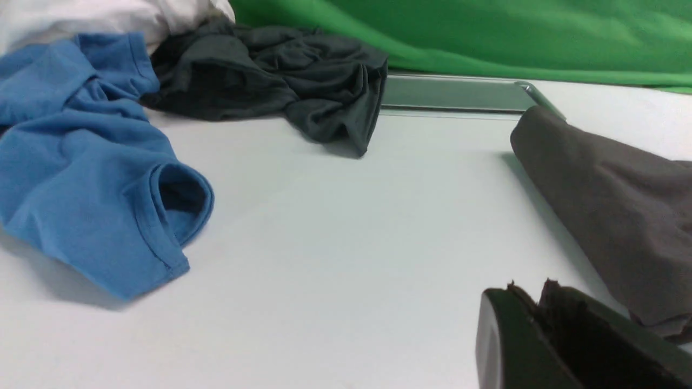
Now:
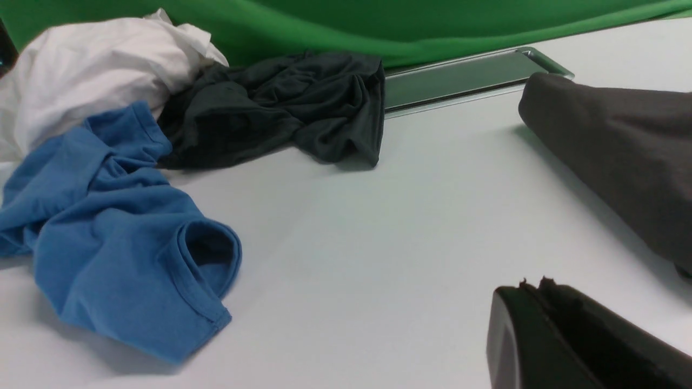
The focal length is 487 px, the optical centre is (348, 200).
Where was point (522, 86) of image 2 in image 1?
[517, 116]
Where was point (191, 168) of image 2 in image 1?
[173, 113]
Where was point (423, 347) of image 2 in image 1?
[379, 338]
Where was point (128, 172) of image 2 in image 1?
[110, 99]
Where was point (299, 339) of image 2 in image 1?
[255, 304]
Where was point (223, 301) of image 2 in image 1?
[183, 250]
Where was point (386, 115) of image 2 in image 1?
[381, 111]
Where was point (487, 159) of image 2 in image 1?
[472, 175]
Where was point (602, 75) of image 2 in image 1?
[591, 125]
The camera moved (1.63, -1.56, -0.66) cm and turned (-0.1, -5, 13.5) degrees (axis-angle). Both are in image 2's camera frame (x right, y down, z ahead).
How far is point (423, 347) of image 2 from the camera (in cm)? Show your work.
In image 1: (379, 338)
Lens distortion: small
With the camera's turn undone = (379, 338) rotated by (0.1, 5, -13.5) degrees = (453, 323)
Parallax in x = 453 − 423 = 30 px
Pixels from centre = 453 − 348 = 105 px
Depth = (focal length × move right − pixels from centre × move ahead) / parallax = (487 × 1.63 − 105 × (-0.66)) / 30 = (793.81 − (-69.3)) / 30 = 863.11 / 30 = 28.8 cm
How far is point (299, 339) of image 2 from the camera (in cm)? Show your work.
In image 1: (255, 304)
Lens distortion: small
With the camera's turn undone = (255, 304) rotated by (0.1, 5, -13.5) degrees = (324, 316)
Parallax in x = 324 − 299 = 25 px
Pixels from centre = 324 − 348 = -24 px
Depth = (focal length × move right − pixels from centre × move ahead) / parallax = (487 × 1.63 − (-24) × (-0.66)) / 25 = (793.81 − 15.84) / 25 = 777.97 / 25 = 31.1 cm
